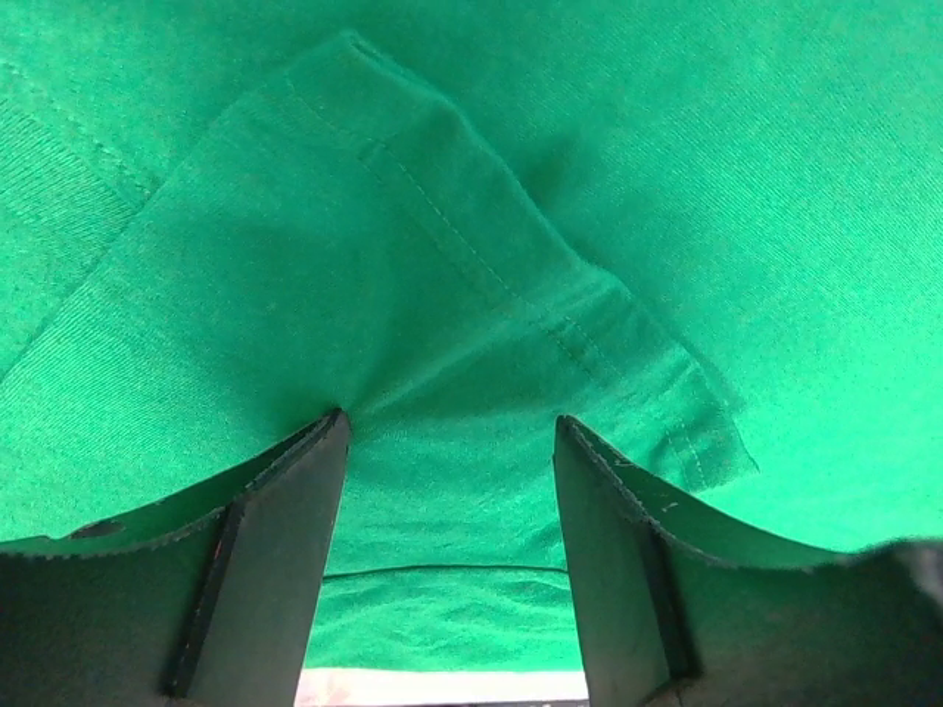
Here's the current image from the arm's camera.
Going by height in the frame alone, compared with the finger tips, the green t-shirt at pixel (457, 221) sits higher.
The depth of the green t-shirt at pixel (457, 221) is 11.8 cm.
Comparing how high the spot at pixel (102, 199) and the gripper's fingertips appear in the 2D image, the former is higher.
